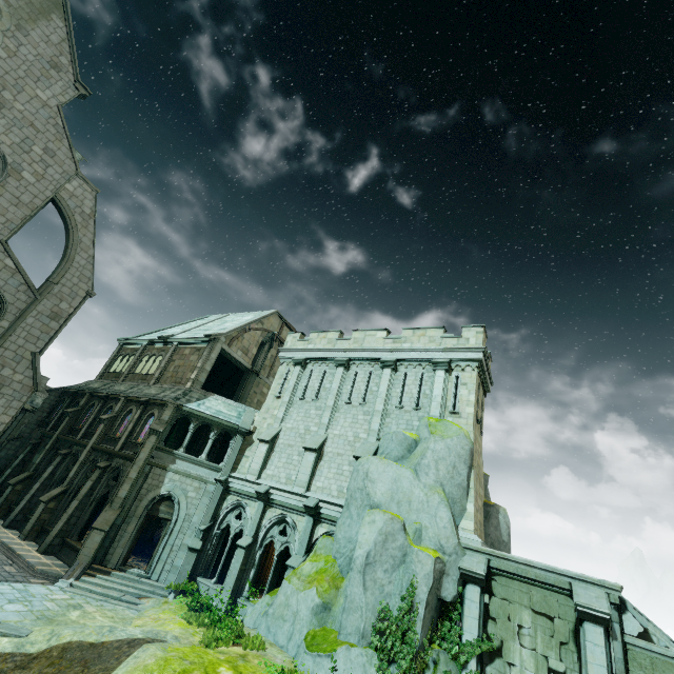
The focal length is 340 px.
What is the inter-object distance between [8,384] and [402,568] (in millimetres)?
22146

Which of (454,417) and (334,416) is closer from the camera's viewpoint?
(454,417)

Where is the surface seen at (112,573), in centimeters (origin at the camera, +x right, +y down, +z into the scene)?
(-1112, 1170, 1667)

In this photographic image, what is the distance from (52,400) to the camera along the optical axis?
2791 cm

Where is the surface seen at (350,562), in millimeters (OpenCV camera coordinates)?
(538, 9227, 13766)

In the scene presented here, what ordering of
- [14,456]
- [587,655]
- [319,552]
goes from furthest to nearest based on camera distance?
[14,456], [319,552], [587,655]

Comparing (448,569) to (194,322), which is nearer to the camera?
(448,569)

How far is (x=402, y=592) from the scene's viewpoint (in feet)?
38.3

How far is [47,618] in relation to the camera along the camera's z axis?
11.9m

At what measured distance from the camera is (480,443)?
18.3m

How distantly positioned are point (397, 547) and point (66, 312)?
2279 centimetres

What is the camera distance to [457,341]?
19.1 meters

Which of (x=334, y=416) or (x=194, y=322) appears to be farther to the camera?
(x=194, y=322)

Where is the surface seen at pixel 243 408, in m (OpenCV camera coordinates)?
(-6.46, 4.92, 23.34)

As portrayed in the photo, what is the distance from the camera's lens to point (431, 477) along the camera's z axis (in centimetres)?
1449

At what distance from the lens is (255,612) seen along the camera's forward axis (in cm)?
1491

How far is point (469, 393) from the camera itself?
17312 millimetres

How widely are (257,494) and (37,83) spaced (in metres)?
27.2

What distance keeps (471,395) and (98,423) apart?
81.0ft

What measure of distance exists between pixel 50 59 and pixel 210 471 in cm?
2688

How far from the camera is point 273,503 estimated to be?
1798 centimetres

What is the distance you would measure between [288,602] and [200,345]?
58.4 feet

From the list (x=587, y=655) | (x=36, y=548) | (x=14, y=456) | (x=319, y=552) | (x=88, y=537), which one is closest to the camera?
(x=587, y=655)
